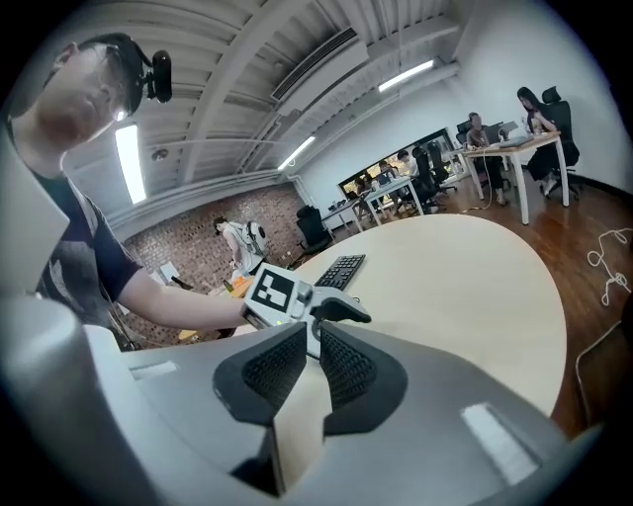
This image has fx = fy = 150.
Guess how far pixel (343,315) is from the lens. About 26cm.
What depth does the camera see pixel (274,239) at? 397cm from the camera.
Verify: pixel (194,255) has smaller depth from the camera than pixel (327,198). Yes
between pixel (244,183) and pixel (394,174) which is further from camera Pixel (244,183) sits farther back.
